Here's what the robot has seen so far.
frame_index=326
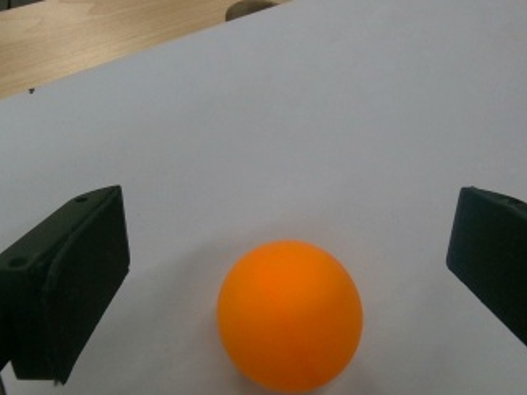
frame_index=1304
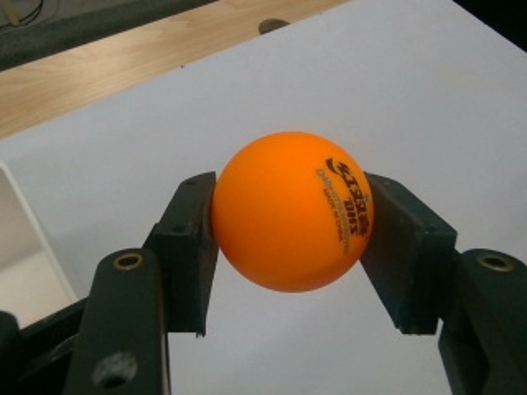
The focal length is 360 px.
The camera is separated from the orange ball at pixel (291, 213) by 8 centimeters.
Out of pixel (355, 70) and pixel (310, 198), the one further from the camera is pixel (355, 70).
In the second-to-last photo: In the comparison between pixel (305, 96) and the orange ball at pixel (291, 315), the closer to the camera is the orange ball at pixel (291, 315).
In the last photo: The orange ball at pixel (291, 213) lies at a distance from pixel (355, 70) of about 37 centimeters.
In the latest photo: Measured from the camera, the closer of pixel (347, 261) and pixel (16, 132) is pixel (347, 261).
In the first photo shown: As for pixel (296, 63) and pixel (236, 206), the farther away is pixel (296, 63).
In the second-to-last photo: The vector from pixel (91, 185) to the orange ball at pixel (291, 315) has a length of 9 centimeters.
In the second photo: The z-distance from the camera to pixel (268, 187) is 8 centimeters.
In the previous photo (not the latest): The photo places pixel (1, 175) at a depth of 13 centimeters.
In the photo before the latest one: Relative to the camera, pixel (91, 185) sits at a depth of 14 centimeters.
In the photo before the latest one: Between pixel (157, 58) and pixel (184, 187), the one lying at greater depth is pixel (157, 58).
